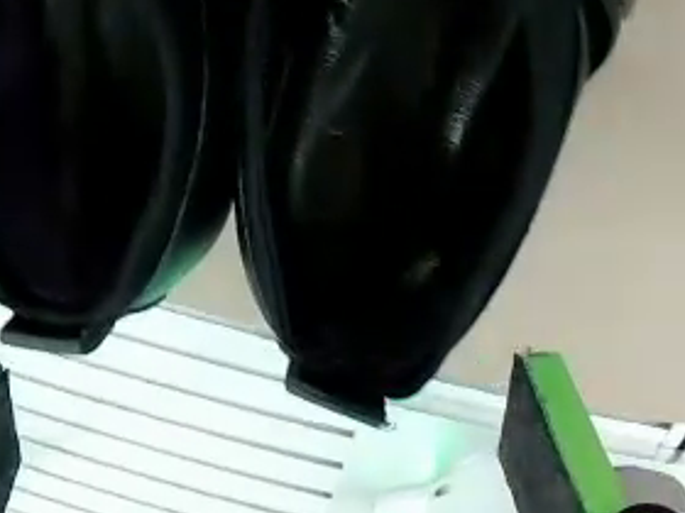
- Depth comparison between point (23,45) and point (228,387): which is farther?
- point (228,387)
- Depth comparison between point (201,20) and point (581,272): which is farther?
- point (581,272)
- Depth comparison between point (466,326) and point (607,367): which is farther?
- point (607,367)
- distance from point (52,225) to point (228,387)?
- approximately 13.2 inches
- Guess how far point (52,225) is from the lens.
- approximately 7.8 inches
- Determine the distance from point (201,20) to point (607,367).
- approximately 8.1 inches
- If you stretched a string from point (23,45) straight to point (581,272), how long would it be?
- approximately 7.4 inches
